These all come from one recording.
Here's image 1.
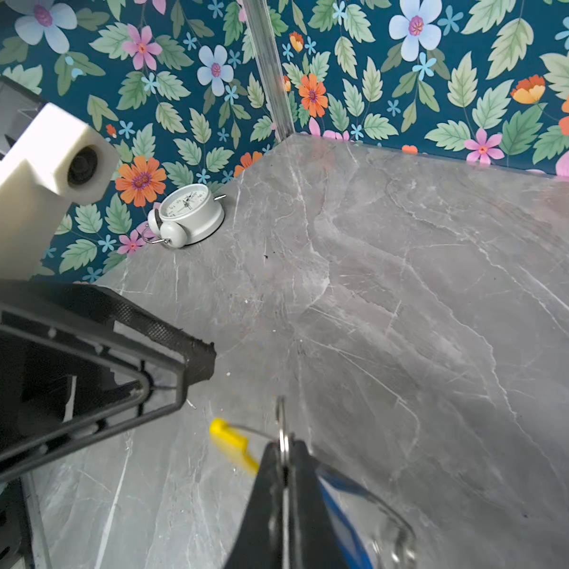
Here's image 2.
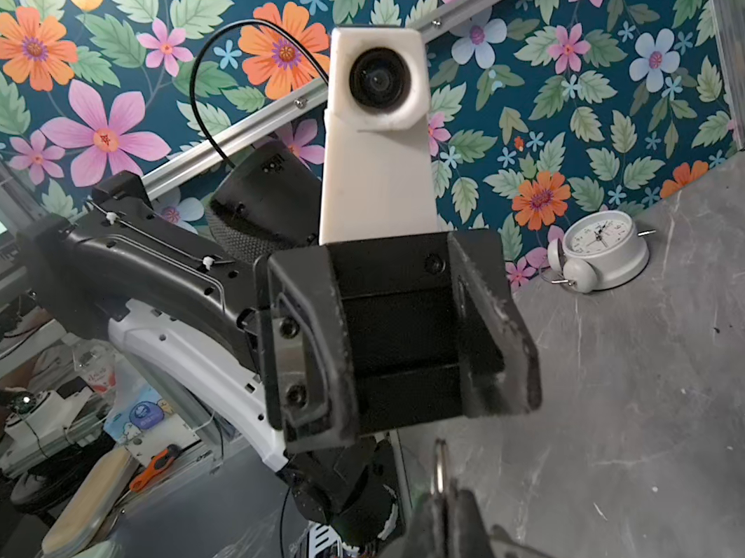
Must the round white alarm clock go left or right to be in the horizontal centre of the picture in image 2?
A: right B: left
B: left
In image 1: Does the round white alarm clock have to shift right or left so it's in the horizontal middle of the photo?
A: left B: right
B: right
